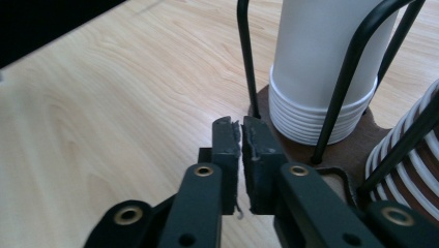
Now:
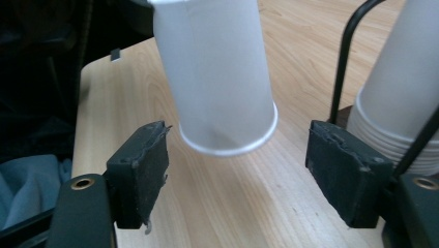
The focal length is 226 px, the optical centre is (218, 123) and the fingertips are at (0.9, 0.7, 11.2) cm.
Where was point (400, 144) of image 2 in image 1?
[317, 115]
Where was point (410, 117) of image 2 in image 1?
[319, 88]
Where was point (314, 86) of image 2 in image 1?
[232, 70]
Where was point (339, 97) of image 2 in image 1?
[253, 76]
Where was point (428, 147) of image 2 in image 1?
[341, 113]
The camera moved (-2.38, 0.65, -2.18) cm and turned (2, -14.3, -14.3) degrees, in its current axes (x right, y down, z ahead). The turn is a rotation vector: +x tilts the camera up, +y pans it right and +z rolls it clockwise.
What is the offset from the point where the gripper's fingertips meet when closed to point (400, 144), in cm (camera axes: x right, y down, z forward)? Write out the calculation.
Match in image 1: (317, 115)
Lens distortion: small
Corrected for the turn = (317, 115) rotated by (-2, 14.3, 14.3) degrees = (391, 159)
Parallax in y = 159 − 144 = 15 px
Pixels from centre = 159 − 123 = 36 px
Depth = (focal length × move down − pixels from centre × move ahead) / parallax = (226 × 0.65 − 36 × (-2.18)) / 15 = (146.9 − (-78.48)) / 15 = 225.38 / 15 = 15.0 cm
Right of the camera = (x − centre x) × depth / focal length = (400 − 218) × 15.0 / 226 = 12.1 cm
Down from the camera = (y − centre y) × depth / focal length = (144 − 123) × 15.0 / 226 = 1.4 cm
Offset = (right, down, depth) − fingertips = (12.1, 1.4, 15.0) − (0.9, 0.7, 11.2) = (11.2, 0.7, 3.8) cm
Would the fingertips close on that exact spot? no
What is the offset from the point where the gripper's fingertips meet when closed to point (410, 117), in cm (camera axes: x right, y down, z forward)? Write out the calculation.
Match in image 1: (319, 88)
Lens distortion: small
Corrected for the turn = (319, 88) rotated by (-2, 14.3, 14.3) degrees = (402, 129)
Parallax in y = 129 − 117 = 12 px
Pixels from centre = 129 − 123 = 6 px
Depth = (focal length × move down − pixels from centre × move ahead) / parallax = (226 × 0.65 − 6 × (-2.18)) / 12 = (146.9 − (-13.08)) / 12 = 159.98 / 12 = 13.3 cm
Right of the camera = (x − centre x) × depth / focal length = (410 − 218) × 13.3 / 226 = 11.3 cm
Down from the camera = (y − centre y) × depth / focal length = (117 − 123) × 13.3 / 226 = -0.4 cm
Offset = (right, down, depth) − fingertips = (11.3, -0.4, 13.3) − (0.9, 0.7, 11.2) = (10.4, -1.1, 2.1) cm
Would the fingertips close on that exact spot? no
